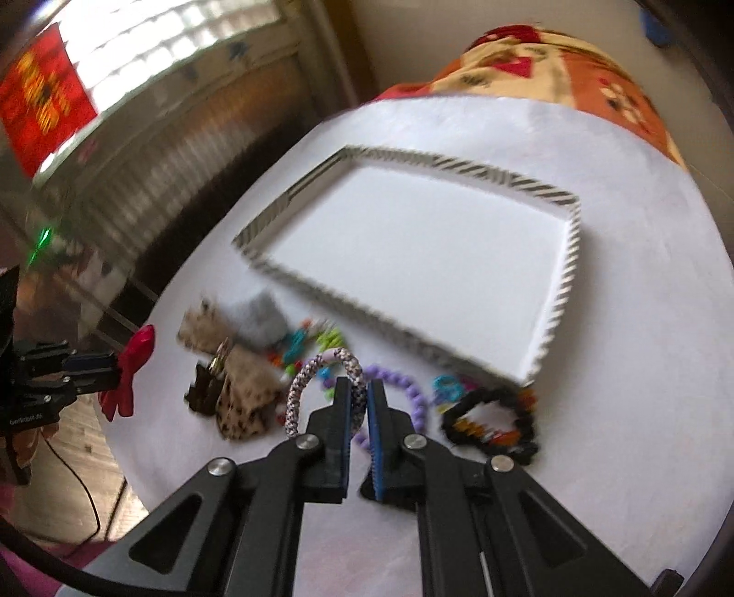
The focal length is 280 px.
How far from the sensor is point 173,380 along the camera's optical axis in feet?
0.92

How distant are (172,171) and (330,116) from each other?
34.5cm

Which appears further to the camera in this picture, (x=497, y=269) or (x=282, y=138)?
(x=282, y=138)

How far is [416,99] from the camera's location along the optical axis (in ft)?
1.25

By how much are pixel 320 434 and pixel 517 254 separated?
0.25 metres

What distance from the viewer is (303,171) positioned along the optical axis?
425 millimetres

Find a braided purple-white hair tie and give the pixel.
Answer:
(317,372)

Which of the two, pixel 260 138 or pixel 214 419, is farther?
pixel 260 138

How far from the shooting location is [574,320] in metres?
0.19

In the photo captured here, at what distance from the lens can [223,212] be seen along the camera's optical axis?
1.724 ft

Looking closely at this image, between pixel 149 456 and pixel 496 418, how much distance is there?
0.36 m

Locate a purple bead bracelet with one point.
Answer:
(404,386)

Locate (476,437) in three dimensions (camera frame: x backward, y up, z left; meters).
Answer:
(-0.166, -0.084, -0.083)

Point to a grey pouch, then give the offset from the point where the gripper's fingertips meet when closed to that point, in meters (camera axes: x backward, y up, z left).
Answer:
(259, 317), offset (-0.094, 0.033, 0.079)

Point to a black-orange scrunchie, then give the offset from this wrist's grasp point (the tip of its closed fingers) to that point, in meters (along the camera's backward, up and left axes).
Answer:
(491, 423), offset (-0.048, -0.043, -0.098)

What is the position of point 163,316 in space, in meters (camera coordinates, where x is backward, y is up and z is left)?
(-0.345, -0.004, 0.282)

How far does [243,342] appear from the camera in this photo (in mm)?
230

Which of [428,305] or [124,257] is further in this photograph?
[124,257]

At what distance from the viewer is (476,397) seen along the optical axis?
0.559 ft

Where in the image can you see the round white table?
[620, 322]

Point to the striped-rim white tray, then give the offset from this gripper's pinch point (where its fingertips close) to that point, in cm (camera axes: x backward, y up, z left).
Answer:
(413, 340), offset (-7.0, 1.7, -4.1)

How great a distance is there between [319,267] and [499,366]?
20.4 cm

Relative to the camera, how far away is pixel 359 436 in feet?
0.65
